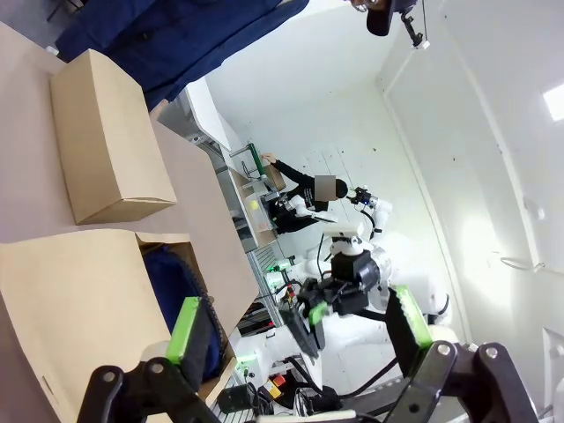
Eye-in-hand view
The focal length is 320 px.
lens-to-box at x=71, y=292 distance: 8.9 inches
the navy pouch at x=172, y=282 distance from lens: 18.2 inches
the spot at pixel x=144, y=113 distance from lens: 19.7 inches
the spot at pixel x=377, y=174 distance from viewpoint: 137.0 inches
